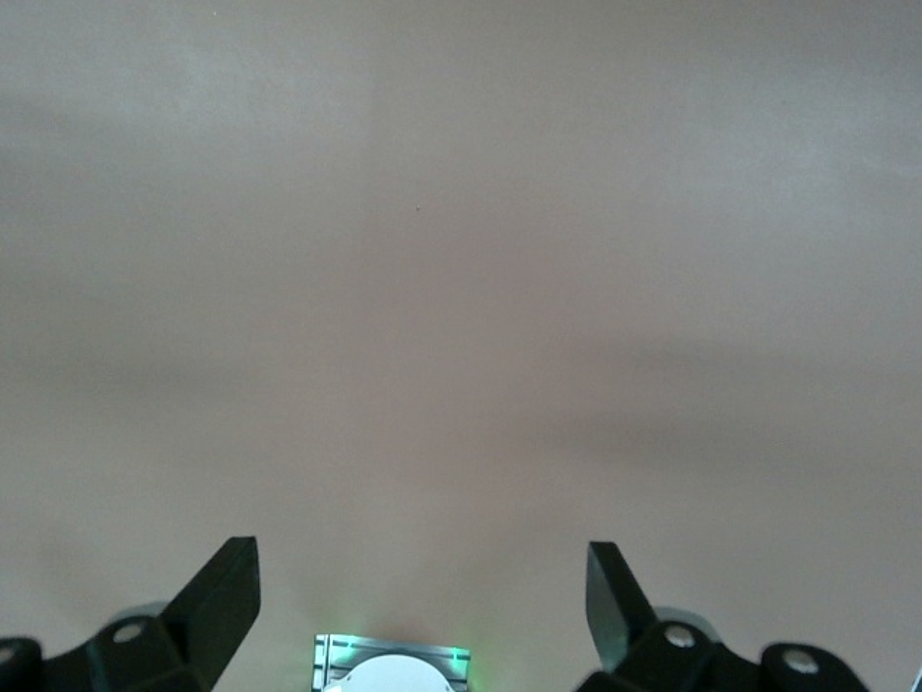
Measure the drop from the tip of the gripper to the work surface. 42 cm
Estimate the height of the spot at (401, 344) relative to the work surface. 0 cm
